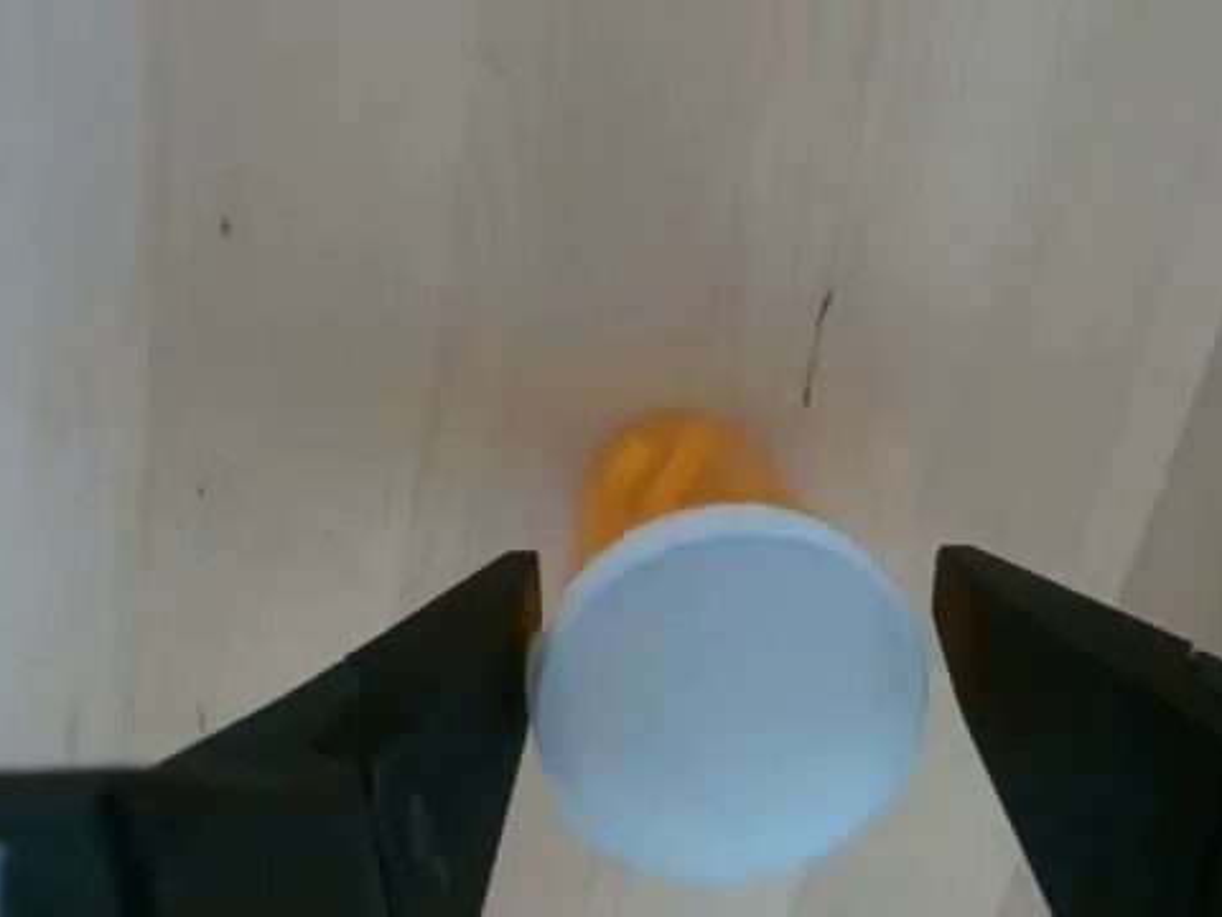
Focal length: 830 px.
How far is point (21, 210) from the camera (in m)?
0.132
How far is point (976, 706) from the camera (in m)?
0.096
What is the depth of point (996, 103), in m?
0.136
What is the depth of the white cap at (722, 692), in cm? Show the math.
Real span ≈ 4.3 cm
Opposite edges: (533, 692), (927, 692)
Span in the image = 927 - 533 = 394 px
Depth = focal length * real span / span in the image = 830 * 4.3 / 394 = 9.1 cm
